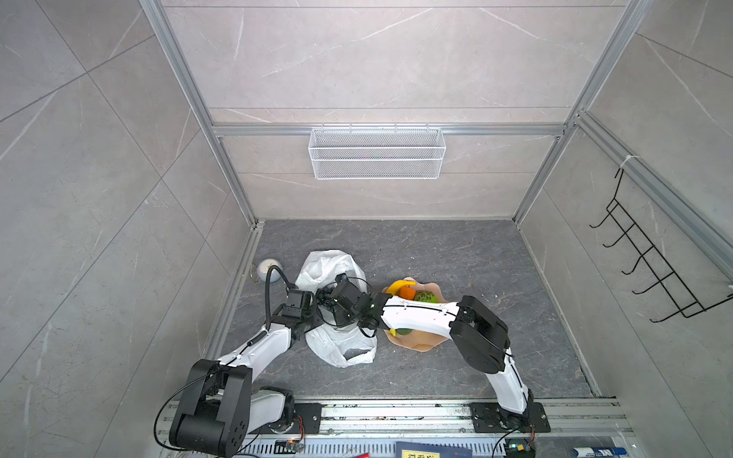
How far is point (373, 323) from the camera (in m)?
0.65
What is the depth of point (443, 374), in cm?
82.5
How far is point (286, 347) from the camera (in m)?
0.62
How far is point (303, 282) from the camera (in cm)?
86.4
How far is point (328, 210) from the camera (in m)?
1.23
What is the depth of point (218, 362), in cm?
46.1
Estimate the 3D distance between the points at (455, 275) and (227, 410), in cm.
83.4
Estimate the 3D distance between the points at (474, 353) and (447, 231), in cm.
74.0
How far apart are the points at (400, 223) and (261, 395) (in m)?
0.83
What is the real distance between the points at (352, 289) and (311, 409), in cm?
36.2
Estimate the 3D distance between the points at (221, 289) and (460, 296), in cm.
89.3
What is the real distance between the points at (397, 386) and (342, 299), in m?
0.33
